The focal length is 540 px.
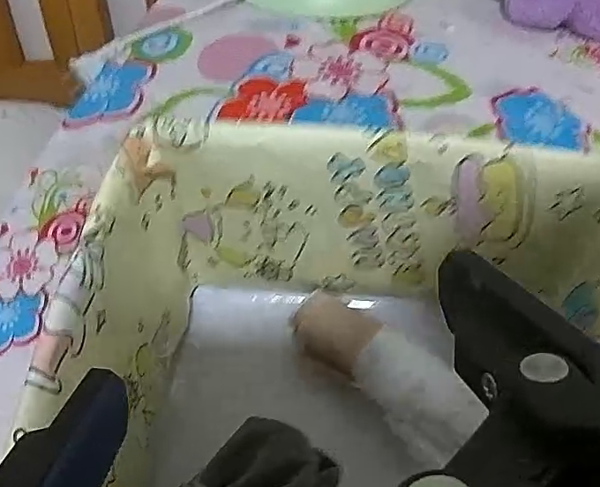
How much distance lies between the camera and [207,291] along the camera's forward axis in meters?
0.245

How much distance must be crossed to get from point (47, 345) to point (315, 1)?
38.9cm

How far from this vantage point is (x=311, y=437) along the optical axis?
20.9 centimetres

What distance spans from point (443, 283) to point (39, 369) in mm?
101

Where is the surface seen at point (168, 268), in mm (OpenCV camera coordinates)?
(-52, 10, 208)

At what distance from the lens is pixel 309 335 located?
0.718 feet

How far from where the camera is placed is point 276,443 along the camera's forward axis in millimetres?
168

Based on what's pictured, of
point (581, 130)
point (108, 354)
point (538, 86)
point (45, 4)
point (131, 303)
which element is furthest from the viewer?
point (45, 4)

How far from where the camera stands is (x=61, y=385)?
0.426 ft

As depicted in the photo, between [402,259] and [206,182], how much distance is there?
85mm

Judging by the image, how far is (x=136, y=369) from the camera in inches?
6.97

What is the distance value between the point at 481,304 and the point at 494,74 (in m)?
0.347

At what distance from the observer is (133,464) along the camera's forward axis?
0.581 ft

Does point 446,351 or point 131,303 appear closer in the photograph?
point 131,303

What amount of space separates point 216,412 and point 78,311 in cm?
9.4

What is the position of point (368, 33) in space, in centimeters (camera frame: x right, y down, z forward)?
(5.6, -17.3, 42.2)

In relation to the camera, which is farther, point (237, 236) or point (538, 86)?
point (538, 86)

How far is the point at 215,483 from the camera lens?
0.528ft

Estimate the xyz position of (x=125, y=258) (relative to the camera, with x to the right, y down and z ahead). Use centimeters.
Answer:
(-5.7, 0.5, 17.2)

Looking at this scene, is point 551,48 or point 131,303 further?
point 551,48

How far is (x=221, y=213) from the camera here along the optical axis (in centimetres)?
20.8

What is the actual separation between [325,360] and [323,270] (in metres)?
0.037

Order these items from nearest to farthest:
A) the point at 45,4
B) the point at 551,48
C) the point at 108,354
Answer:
1. the point at 108,354
2. the point at 551,48
3. the point at 45,4
